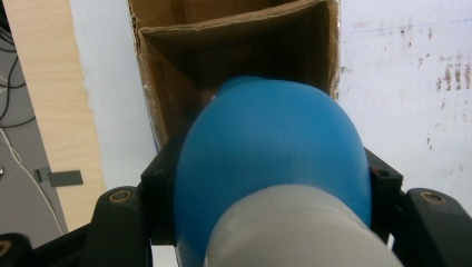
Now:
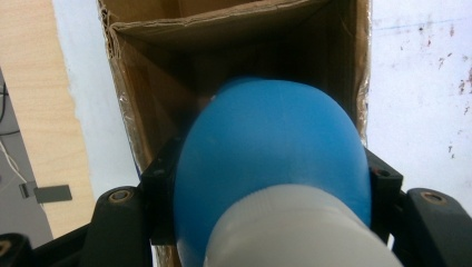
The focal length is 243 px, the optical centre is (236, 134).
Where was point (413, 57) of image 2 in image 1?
[395, 57]
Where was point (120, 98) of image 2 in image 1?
[144, 85]
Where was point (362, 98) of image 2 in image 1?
[334, 88]
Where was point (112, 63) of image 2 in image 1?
[139, 59]
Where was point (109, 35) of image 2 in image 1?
[137, 36]
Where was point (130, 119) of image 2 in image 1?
[151, 103]
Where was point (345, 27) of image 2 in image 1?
[322, 32]
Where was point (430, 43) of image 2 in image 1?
[410, 45]
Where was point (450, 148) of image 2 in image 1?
[428, 140]
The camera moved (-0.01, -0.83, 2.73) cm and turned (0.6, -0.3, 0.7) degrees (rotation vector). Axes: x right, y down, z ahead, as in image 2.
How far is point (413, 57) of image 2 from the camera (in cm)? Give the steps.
In image 1: (395, 57)
Lens distortion: small
Corrected for the turn = (395, 57) rotated by (-0.6, 0.3, -0.7) degrees = (395, 58)
Shift in x = 395 - 413 = -18 px
Pixels from centre = 395 - 236 = 159 px
Depth = (focal length · move right - pixels from centre · move ahead) / shift = (243 · (-0.01) - 159 · 2.73) / (-18) = (-2.43 - 434.07) / (-18) = -436.5 / (-18) = 24.2 cm
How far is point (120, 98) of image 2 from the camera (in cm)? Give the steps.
In image 1: (144, 85)
Lens distortion: small
Corrected for the turn = (144, 85) rotated by (-0.6, 0.3, -0.7) degrees = (145, 89)
Shift in x = 145 - 120 = 25 px
Pixels from centre = 145 - 236 = -91 px
Depth = (focal length · move right - pixels from centre · move ahead) / shift = (243 · (-0.01) - (-91) · 2.73) / 25 = (-2.43 - (-248.43)) / 25 = 246 / 25 = 9.8 cm
